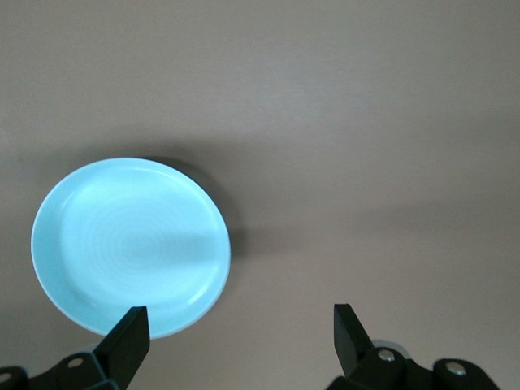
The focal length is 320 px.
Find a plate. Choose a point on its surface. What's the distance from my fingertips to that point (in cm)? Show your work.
Where the fingertips would meet: pixel (241, 310), depth ≈ 16.4 cm
Plate: pixel (128, 235), depth ≈ 31.5 cm
Forward = object depth - fingertip depth = 31.5 - 16.4 = 15.1 cm
Right of the fingertips ≈ -12.3 cm
Down from the fingertips ≈ -2.1 cm
Straight-line distance = √(forward² + right² + down²) = √(15.1² + (-12.3)² + (-2.1)²) = 19.6 cm
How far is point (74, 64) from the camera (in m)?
0.278
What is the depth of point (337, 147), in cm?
31.5
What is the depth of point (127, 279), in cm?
32.4
